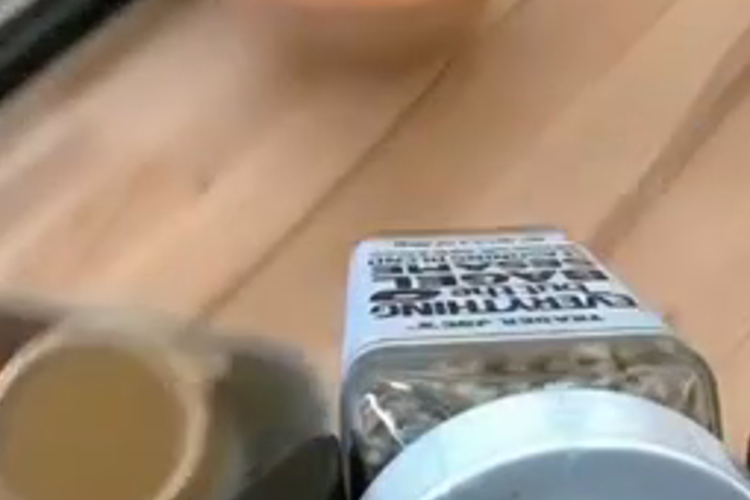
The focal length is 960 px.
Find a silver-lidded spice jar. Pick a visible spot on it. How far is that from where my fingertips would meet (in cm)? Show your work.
Where the fingertips would meet: at (546, 475), depth ≈ 11.0 cm
Silver-lidded spice jar: at (492, 316), depth ≈ 11.6 cm
Ahead = object depth - fingertip depth = 11.6 - 11.0 = 0.6 cm
Right of the fingertips ≈ -0.6 cm
Down from the fingertips ≈ -1.8 cm
Distance = √(ahead² + right² + down²) = √(0.6² + (-0.6)² + (-1.8)²) = 2.0 cm
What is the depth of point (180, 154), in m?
0.403
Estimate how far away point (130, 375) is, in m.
0.247
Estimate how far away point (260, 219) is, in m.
0.393
